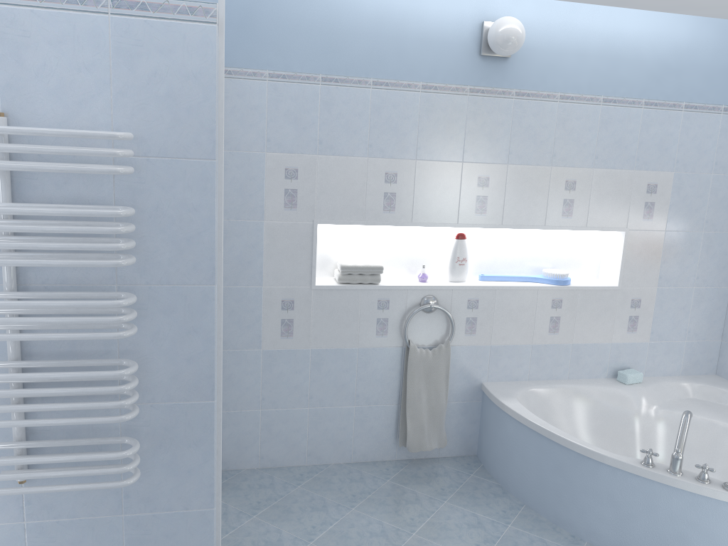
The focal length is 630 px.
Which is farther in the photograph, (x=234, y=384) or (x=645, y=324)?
(x=645, y=324)

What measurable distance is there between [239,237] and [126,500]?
5.15ft

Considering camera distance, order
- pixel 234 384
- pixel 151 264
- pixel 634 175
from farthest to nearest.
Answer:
1. pixel 634 175
2. pixel 234 384
3. pixel 151 264

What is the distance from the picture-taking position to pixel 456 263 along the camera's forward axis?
346cm

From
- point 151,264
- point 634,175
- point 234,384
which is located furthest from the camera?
point 634,175

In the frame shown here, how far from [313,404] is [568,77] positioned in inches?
86.2

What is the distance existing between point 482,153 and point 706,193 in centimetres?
140

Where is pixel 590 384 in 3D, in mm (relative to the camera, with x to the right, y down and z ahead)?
(1301, 643, 3622)

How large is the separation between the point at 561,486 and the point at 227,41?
8.51 feet

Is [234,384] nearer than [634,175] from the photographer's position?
Yes

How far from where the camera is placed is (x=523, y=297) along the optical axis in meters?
3.51

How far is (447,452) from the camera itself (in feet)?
11.8

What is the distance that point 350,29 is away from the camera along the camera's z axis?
3.02 meters

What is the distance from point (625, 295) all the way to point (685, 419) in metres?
1.06

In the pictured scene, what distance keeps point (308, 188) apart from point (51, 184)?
5.44 feet

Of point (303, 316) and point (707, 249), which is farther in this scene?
point (707, 249)

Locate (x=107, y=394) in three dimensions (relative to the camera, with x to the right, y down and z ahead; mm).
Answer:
(-691, 329, 1699)

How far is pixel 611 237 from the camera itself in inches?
145

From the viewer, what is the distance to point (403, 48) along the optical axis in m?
3.09

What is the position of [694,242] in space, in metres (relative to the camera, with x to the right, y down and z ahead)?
(1.93, -0.18, 3.67)

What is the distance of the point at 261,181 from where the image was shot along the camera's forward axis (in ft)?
10.1

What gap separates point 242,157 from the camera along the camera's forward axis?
9.96ft

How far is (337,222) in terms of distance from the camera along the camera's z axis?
10.5ft
